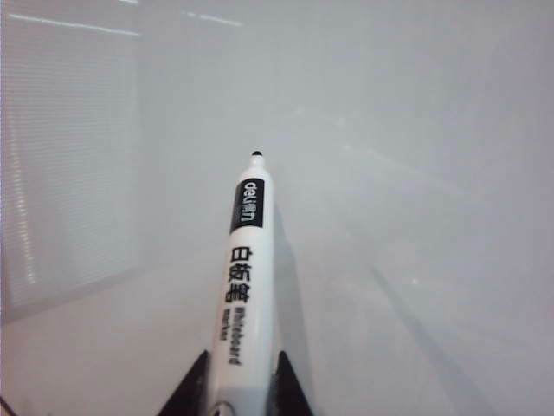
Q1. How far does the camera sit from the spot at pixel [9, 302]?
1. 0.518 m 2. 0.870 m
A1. 1

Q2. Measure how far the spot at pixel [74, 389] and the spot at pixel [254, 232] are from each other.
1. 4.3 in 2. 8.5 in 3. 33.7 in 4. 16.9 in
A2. 4

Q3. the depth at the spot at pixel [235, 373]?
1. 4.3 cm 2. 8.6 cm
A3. 2

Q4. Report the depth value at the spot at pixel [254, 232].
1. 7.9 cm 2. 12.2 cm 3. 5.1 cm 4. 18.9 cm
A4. 2

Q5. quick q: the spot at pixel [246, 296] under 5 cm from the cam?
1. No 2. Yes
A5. 1

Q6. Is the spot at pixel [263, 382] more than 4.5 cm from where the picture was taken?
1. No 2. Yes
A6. 2

